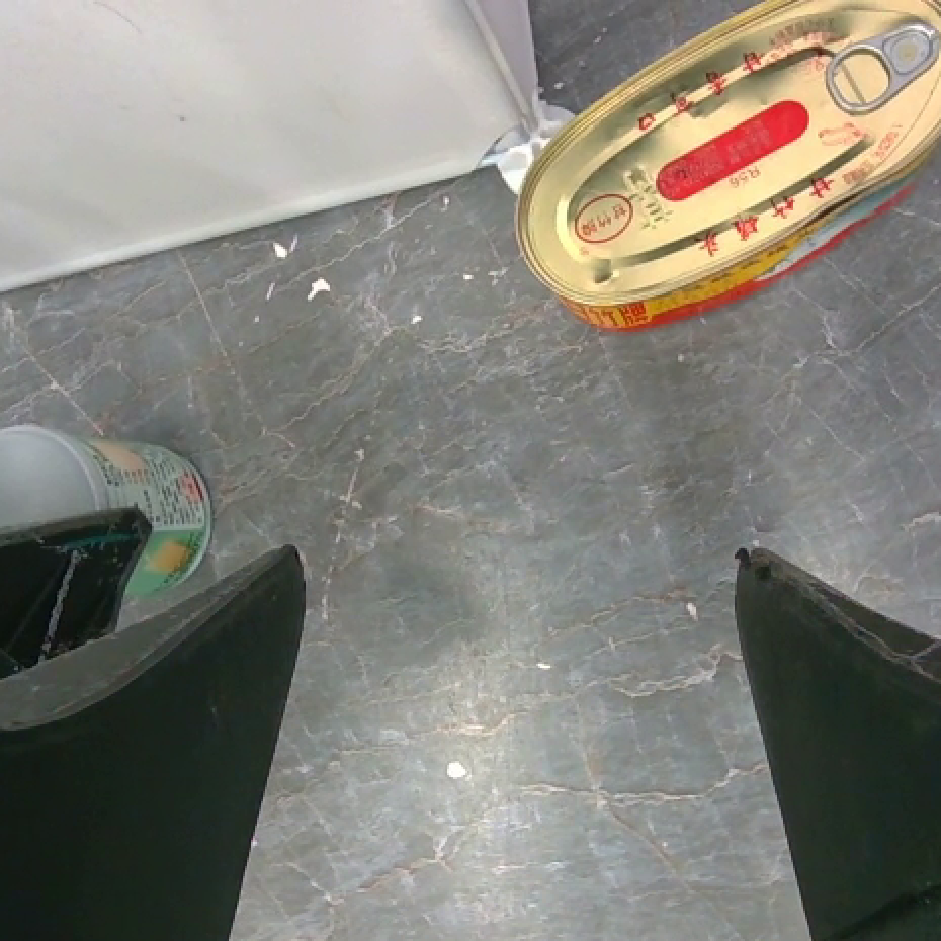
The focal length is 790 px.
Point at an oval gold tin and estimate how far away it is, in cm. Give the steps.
Location: (725, 162)
Edge pixels: (688, 44), (817, 253)
Span in pixels = sqrt((817 - 688)**2 + (253 - 44)**2) = 246 px
Real span ~ 7.9 cm
Depth = focal length * real span / span in pixels = 790 * 7.9 / 246 = 25.4 cm
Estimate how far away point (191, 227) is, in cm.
32.4
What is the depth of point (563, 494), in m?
0.300
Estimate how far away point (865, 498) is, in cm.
27.4
